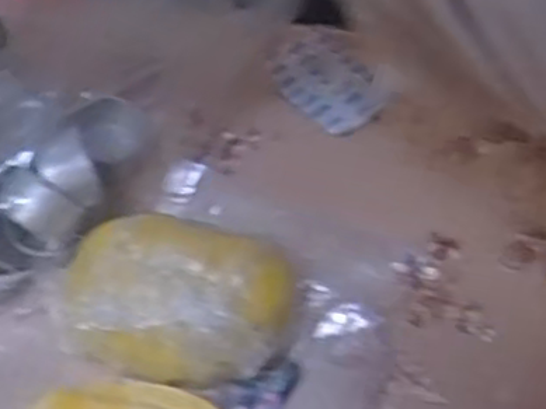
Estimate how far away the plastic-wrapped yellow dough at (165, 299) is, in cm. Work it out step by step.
Opposite edges: (61, 299), (295, 299)
Real span ≈ 10.4 cm
Span in pixels = 295 − 61 = 234 px
Focal length ≈ 890 px
Distance from the camera = focal length × real span ÷ span in pixels = 890 × 10.4 ÷ 234 = 39.6 cm
